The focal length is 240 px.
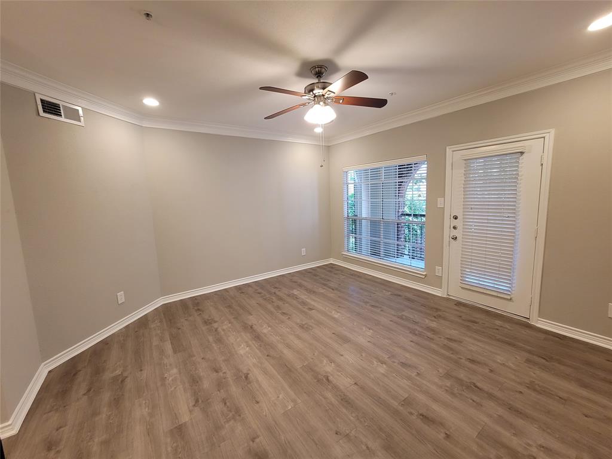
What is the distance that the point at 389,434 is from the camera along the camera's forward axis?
1486 mm

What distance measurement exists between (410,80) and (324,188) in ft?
8.84

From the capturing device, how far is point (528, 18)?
61.9 inches

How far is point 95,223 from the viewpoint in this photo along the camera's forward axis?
8.41ft

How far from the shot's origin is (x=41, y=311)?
2.12 meters

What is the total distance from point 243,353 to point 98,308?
169cm

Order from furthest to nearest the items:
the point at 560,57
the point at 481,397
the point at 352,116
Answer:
the point at 352,116, the point at 560,57, the point at 481,397

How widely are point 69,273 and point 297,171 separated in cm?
343

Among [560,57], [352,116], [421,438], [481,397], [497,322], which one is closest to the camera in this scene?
[421,438]

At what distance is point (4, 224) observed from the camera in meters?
1.77

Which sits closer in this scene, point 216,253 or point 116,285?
point 116,285

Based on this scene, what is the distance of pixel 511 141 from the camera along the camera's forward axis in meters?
2.62

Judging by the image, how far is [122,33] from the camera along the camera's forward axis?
161 cm

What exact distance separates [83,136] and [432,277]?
4.53 metres

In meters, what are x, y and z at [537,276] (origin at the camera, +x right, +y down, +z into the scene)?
(2.45, 0.50, 2.56)

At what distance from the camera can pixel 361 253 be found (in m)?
4.65

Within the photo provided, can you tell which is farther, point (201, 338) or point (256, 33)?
point (201, 338)

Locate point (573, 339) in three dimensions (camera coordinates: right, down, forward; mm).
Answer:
(2587, 1067, 2340)

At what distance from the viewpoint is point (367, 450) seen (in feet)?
4.57

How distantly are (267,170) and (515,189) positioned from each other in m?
3.38

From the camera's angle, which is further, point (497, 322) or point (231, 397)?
point (497, 322)

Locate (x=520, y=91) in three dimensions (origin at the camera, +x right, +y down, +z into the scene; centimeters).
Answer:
(223, -143, 252)

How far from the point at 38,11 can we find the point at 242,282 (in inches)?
138
